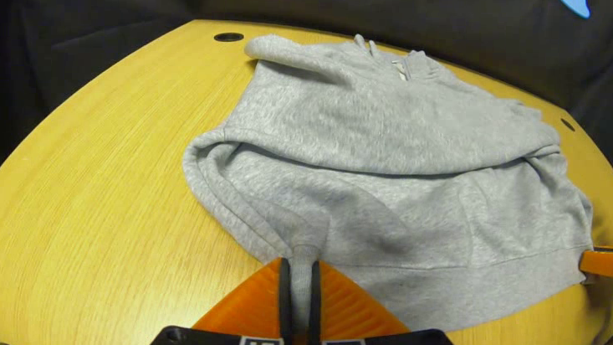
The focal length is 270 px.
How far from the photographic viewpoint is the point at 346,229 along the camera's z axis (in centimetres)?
17.5

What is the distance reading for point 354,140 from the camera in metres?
0.200

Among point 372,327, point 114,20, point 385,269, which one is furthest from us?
point 114,20

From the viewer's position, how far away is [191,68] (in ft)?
1.033

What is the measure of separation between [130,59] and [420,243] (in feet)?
1.549

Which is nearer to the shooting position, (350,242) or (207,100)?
(350,242)

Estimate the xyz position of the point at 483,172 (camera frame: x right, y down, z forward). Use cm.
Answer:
(16.8, 0.3, 21.4)

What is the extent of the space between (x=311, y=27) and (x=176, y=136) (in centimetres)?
43.4

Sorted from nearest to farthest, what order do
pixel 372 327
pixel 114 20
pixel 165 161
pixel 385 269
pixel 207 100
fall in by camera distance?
1. pixel 372 327
2. pixel 385 269
3. pixel 165 161
4. pixel 207 100
5. pixel 114 20

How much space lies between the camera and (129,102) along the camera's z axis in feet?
0.797

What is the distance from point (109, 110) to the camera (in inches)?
9.03

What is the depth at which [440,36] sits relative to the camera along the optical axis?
1.511ft

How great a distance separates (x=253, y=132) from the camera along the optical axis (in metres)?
0.196

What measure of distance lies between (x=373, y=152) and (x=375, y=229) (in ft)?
0.213

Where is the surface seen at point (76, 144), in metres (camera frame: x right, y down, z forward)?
(-0.222, -0.026, 0.187)

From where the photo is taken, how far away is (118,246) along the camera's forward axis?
133 mm

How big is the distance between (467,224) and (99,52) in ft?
2.410

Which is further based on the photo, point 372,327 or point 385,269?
point 385,269

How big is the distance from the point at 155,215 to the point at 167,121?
4.62 inches

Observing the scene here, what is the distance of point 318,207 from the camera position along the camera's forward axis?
0.600 ft

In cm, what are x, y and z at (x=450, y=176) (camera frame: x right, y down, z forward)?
(12.4, 0.5, 20.8)

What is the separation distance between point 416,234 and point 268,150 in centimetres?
12.8

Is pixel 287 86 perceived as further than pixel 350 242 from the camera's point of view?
Yes
